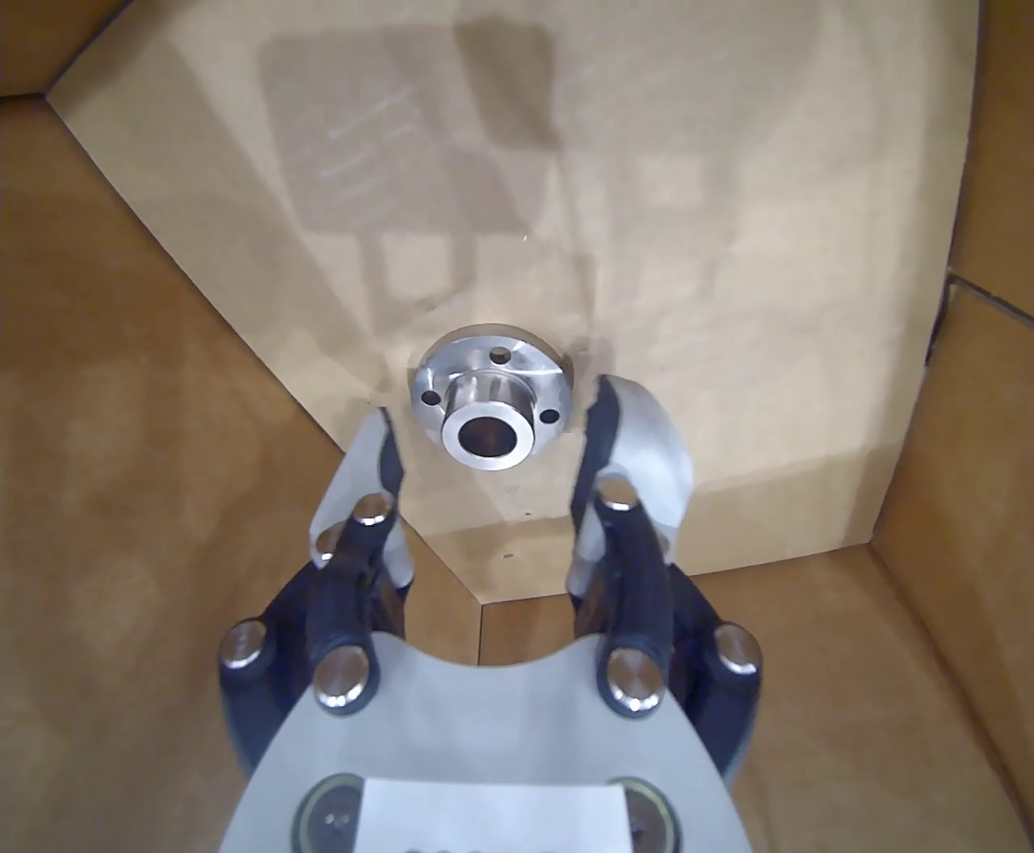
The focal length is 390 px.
How wide is the steel flange seen at (485,390), for grasping purposes? A rough figure will do.

Around 52 millimeters across.

